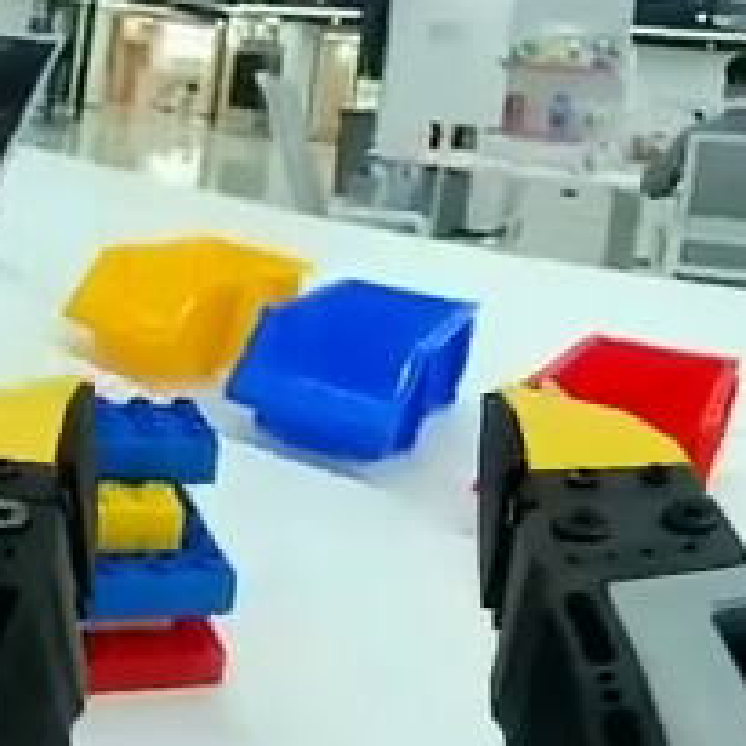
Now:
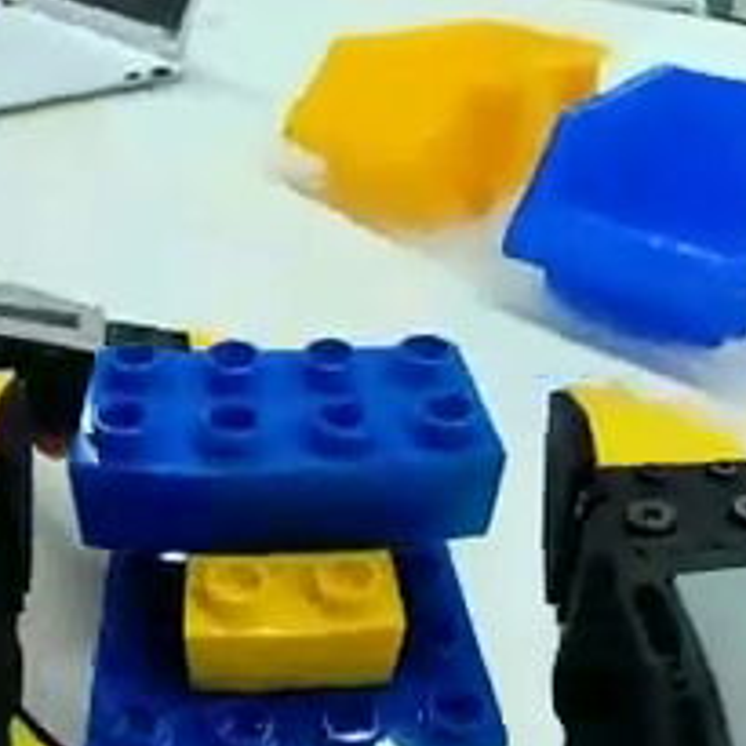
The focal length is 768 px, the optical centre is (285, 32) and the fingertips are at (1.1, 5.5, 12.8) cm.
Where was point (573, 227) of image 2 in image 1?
[274, 380]
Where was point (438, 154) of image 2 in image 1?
[183, 334]
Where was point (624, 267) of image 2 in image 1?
[308, 407]
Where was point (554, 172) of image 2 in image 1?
[262, 345]
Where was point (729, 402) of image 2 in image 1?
[390, 494]
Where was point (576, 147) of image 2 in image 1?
[278, 329]
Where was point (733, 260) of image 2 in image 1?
[384, 404]
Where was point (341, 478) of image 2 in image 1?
[153, 448]
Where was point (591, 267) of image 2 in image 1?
[286, 407]
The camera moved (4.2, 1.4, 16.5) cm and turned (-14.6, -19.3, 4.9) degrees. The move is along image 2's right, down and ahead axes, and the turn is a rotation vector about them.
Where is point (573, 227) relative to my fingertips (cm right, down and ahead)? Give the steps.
Match in image 1: (274, 380)
Lens distortion: too large to triangulate
Estimated depth ≈ 29.2 cm
Right of the camera ≈ 11.8 cm
Down from the camera ≈ 8.0 cm
Offset = (right, down, depth) - fingertips = (11.8, 8.0, 29.2) - (1.1, 5.5, 12.8) = (10.7, 2.5, 16.4) cm
Between the fingers? no
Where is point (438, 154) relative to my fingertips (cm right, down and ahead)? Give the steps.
Match in image 1: (183, 334)
Lens distortion: too large to triangulate
Estimated depth ≈ 37.5 cm
Right of the camera ≈ 7.6 cm
Down from the camera ≈ 6.1 cm
Offset = (right, down, depth) - fingertips = (7.6, 6.1, 37.5) - (1.1, 5.5, 12.8) = (6.5, 0.6, 24.7) cm
Between the fingers? no
